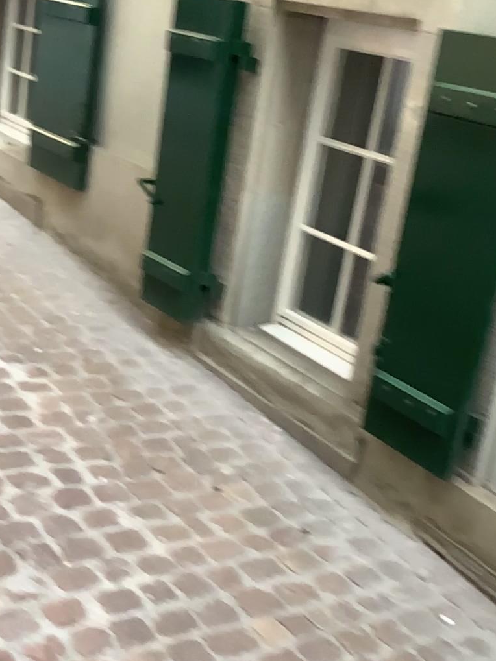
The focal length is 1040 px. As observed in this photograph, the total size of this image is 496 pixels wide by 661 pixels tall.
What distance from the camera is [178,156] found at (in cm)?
344

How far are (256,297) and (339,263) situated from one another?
0.98 feet

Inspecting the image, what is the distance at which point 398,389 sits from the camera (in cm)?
271

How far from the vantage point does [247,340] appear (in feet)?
11.4

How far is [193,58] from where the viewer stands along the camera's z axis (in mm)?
3377

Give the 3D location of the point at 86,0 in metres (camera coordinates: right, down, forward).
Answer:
(-0.63, -1.30, 4.17)

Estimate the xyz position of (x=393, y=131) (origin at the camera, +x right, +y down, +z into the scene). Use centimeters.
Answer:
(48, -66, 347)

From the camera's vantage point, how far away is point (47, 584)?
85.8 inches

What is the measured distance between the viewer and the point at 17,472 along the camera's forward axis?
261cm

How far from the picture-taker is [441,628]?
2293 millimetres

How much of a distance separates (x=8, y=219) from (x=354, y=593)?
289 centimetres

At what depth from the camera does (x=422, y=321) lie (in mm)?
2538

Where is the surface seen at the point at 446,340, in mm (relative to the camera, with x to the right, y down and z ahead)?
(480, 25, 2506)

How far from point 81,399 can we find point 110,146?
1.50 m

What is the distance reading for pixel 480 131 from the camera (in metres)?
2.41
